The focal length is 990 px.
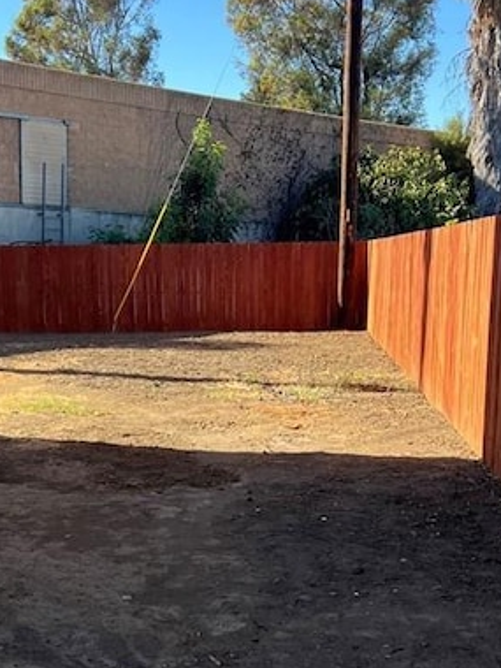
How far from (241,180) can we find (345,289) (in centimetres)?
887

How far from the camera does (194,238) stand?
993 inches

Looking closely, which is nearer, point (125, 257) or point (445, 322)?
point (445, 322)

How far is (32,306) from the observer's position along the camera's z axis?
66.4 ft

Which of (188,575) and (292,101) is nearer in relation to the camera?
(188,575)

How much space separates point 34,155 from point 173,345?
920cm

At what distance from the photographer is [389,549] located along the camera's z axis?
18.6 feet

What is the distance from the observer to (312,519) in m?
6.31

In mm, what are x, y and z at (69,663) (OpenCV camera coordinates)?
(-750, 1370, 3961)

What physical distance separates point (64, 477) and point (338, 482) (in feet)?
6.85

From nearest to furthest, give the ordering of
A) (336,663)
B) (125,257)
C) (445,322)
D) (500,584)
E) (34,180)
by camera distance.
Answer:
(336,663), (500,584), (445,322), (125,257), (34,180)

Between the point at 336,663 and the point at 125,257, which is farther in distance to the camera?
the point at 125,257

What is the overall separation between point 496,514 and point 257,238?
22461 mm

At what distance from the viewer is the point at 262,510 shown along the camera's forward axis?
652 centimetres

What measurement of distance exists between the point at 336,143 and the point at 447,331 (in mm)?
21123

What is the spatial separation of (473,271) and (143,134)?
1940 centimetres

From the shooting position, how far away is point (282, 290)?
2111 centimetres

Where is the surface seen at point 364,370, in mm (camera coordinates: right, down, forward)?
(1602, 529, 14256)

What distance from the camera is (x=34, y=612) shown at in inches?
179

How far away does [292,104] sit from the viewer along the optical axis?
39437 mm

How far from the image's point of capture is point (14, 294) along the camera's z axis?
2017 cm

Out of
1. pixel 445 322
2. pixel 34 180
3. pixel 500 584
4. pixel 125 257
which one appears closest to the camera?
pixel 500 584

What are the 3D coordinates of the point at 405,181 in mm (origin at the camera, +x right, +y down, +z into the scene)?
(4147, -4067, 28033)
